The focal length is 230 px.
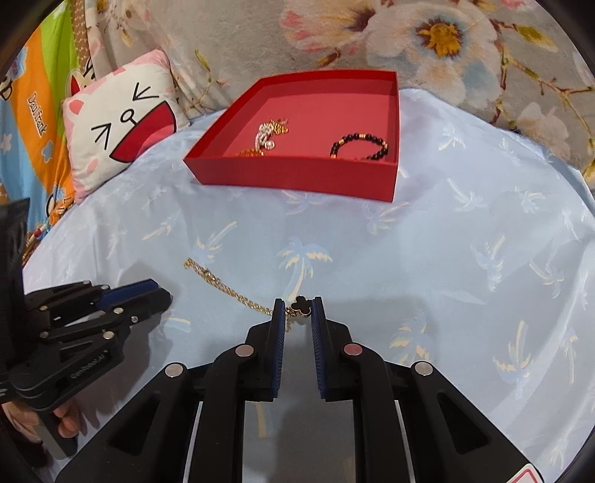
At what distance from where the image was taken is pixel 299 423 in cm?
10.1

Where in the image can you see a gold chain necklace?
(227, 288)

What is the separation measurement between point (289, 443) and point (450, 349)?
110 mm

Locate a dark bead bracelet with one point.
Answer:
[359,146]

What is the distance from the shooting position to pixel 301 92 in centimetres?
34.4

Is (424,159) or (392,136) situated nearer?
(424,159)

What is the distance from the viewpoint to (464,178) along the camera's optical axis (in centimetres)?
19.4

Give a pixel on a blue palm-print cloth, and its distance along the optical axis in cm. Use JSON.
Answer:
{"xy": [446, 260], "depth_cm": 15.0}

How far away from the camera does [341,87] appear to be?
1.028ft

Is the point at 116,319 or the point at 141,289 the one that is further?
the point at 141,289

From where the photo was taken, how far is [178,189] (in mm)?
287

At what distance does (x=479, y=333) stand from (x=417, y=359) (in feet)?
0.165

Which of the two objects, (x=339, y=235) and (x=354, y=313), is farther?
(x=339, y=235)

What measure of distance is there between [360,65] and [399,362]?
413 mm

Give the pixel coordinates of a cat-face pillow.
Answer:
[115,126]

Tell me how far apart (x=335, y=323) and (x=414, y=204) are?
0.498 ft

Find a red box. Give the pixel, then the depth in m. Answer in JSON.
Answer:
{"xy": [294, 177], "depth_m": 0.215}

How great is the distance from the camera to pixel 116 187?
36.5 cm

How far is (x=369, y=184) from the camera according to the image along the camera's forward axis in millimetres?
192

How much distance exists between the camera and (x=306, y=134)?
0.283m

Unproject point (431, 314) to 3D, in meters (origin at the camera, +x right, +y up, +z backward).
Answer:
(0.087, -0.043, -0.128)

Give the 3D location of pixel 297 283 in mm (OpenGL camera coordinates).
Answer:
(-1, -24, -163)
